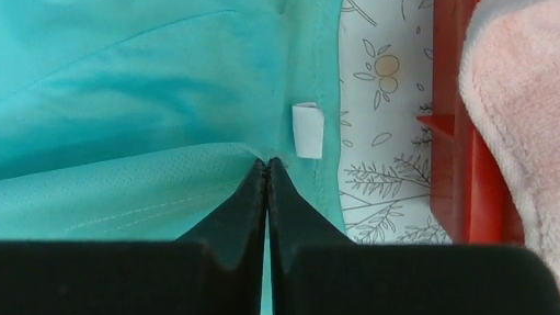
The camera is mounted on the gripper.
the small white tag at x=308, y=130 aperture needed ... 1.6 centimetres
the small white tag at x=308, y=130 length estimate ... 2.9 centimetres
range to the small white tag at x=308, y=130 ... 21.9 centimetres
